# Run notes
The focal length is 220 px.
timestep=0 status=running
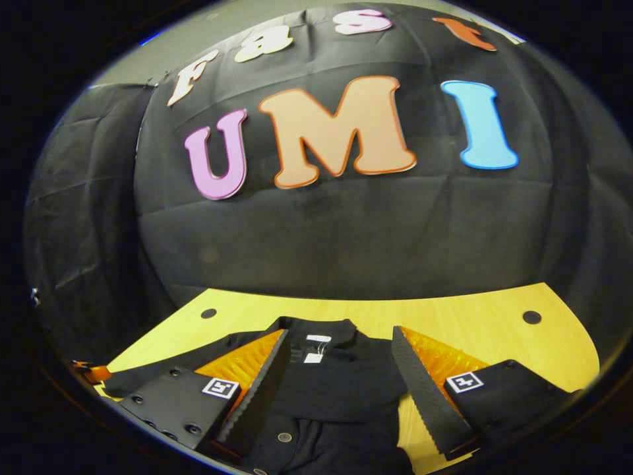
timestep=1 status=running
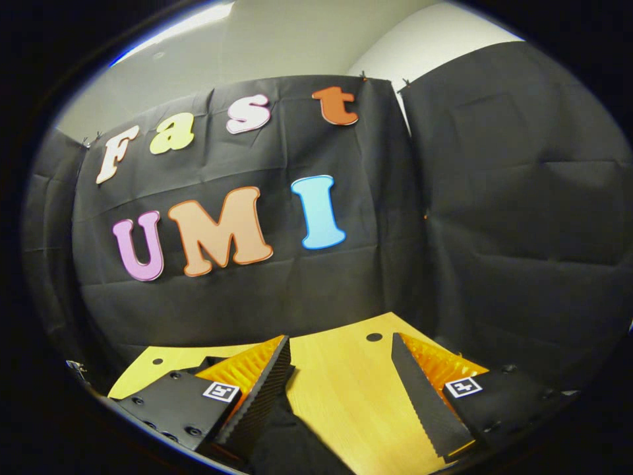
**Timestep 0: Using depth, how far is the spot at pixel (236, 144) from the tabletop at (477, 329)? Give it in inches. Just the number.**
31.6

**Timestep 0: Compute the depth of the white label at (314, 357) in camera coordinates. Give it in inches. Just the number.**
12.4

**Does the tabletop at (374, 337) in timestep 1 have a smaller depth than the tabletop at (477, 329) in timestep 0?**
No.

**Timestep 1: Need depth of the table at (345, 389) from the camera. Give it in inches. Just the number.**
15.7

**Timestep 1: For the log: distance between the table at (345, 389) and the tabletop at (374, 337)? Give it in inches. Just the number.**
11.1

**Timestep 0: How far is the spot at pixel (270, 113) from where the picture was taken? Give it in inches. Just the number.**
19.4

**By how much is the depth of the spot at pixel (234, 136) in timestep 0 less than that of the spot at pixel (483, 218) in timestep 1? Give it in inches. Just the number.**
4.3

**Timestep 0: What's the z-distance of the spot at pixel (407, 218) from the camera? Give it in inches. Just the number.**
19.4

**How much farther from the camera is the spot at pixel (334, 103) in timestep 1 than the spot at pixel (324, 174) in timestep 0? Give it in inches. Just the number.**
12.2

